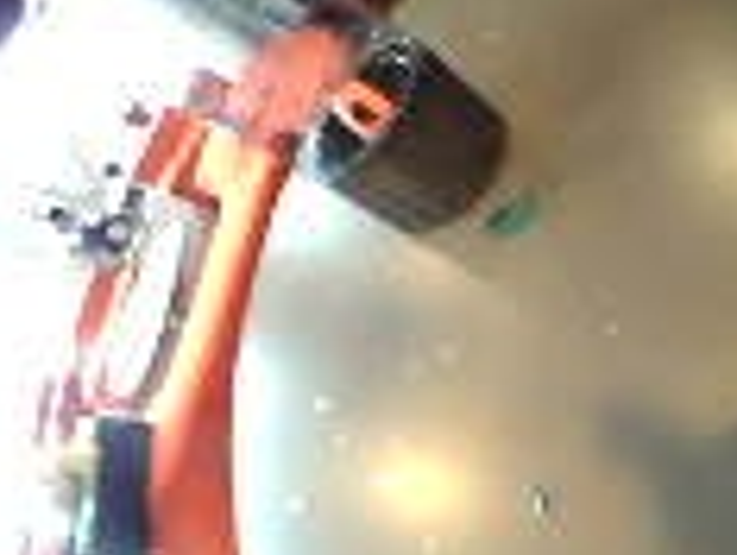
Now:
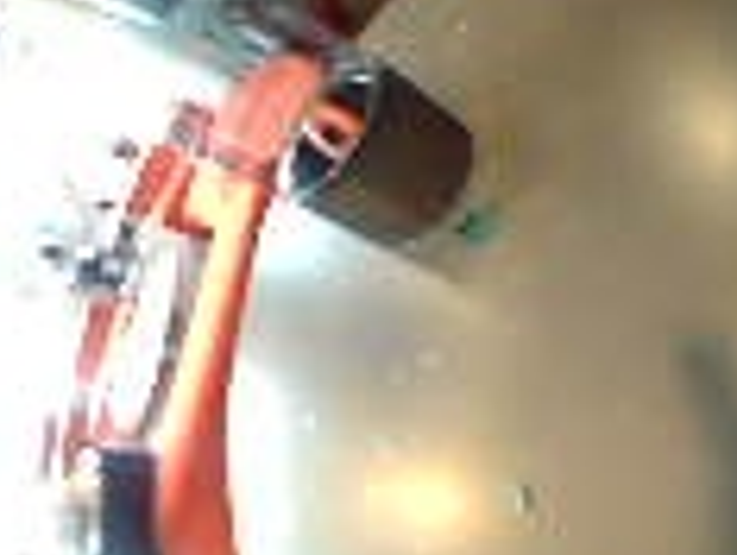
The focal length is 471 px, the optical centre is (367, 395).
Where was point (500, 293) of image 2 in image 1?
[524, 289]
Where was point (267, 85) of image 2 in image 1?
[290, 55]
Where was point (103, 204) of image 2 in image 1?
[111, 168]
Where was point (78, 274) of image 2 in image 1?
[82, 237]
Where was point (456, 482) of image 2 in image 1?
[469, 480]
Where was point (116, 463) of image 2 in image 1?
[113, 433]
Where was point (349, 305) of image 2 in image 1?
[369, 293]
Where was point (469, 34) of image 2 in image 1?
[508, 24]
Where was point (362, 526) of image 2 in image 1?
[368, 517]
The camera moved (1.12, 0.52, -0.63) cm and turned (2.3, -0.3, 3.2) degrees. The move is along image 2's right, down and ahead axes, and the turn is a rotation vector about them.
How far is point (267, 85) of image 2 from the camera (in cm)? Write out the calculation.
Same point in image 1: (290, 55)
Lens distortion: too large to triangulate
Depth: about 23.8 cm
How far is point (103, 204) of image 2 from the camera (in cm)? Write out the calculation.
Same point in image 1: (111, 168)
Lens distortion: too large to triangulate
Depth: about 445.0 cm
